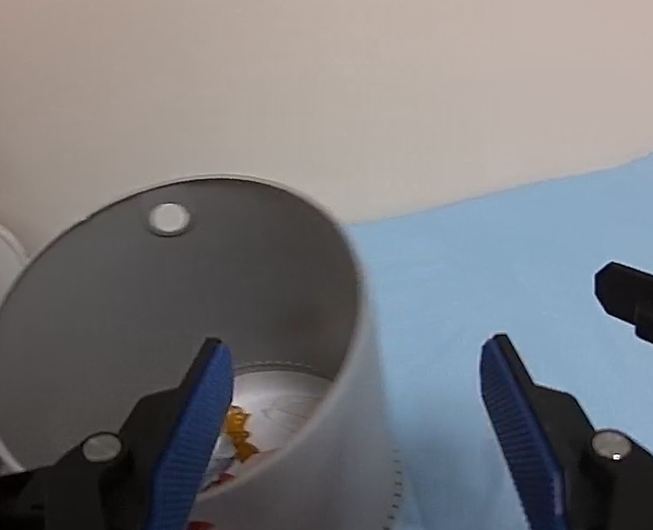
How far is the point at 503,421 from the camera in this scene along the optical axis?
0.327ft

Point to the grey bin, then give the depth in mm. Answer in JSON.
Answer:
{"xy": [117, 324], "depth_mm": 362}

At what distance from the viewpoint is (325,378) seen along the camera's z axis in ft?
1.562

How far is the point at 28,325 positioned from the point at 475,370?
16.45 inches

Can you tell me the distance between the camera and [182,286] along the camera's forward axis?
38.3 centimetres

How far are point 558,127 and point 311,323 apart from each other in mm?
500

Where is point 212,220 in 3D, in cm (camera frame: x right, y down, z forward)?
(-7.8, -3.0, 34.4)

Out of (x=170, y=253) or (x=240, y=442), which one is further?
(x=240, y=442)

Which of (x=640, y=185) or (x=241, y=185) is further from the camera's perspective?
(x=640, y=185)

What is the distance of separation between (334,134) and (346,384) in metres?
0.457

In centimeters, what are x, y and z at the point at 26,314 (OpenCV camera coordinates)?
(-18.6, 3.4, 27.8)

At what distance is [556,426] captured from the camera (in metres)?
0.082

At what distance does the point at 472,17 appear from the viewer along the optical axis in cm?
53.8

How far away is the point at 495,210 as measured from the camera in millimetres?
687

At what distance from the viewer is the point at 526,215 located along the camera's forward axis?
2.205ft

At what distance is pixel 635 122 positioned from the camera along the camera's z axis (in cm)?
69.1

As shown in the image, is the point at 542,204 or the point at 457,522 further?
the point at 542,204
